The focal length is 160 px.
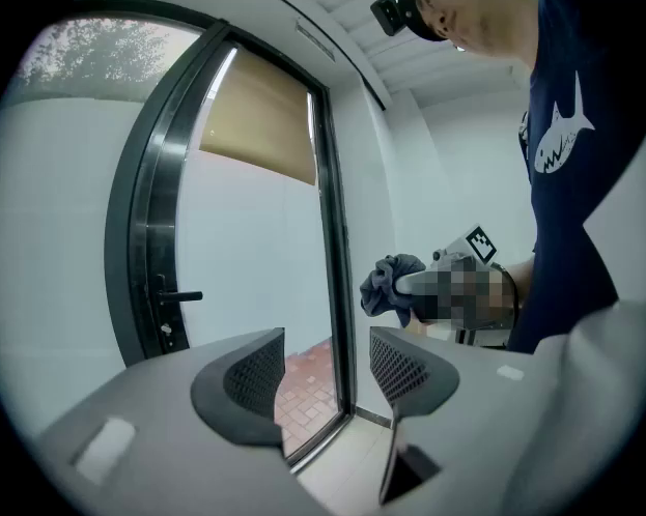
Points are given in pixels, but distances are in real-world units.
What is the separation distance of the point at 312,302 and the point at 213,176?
2.192 feet

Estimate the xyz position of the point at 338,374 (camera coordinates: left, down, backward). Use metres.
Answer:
(-0.098, 0.744, -0.857)

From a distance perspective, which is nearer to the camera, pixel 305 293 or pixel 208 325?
pixel 208 325

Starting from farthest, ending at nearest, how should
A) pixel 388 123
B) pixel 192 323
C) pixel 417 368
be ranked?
pixel 388 123 → pixel 192 323 → pixel 417 368

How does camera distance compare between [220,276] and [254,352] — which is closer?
[254,352]

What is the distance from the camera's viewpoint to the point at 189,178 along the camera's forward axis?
0.374 m

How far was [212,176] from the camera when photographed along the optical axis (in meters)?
0.429

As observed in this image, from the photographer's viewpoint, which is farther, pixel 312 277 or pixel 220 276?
pixel 312 277

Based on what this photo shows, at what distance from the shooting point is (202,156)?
15.64 inches

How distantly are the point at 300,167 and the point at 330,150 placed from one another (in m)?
0.311

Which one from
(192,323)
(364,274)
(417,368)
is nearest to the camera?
(417,368)

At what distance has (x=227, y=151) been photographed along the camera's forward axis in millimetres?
457

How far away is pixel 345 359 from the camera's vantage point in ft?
2.913

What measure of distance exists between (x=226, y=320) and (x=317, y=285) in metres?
0.448

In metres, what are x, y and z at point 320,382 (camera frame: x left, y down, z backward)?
(0.022, 1.261, -1.329)

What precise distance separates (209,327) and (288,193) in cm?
61.6

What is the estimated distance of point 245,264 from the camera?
20.48 inches

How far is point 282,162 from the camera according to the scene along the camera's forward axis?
63.5 centimetres

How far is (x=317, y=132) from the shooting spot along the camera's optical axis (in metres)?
0.838

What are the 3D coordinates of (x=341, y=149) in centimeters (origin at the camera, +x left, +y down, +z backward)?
(-11.6, -68.4, -86.8)

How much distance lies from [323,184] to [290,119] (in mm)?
406

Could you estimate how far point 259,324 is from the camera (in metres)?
0.538

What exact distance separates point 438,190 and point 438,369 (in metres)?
1.317
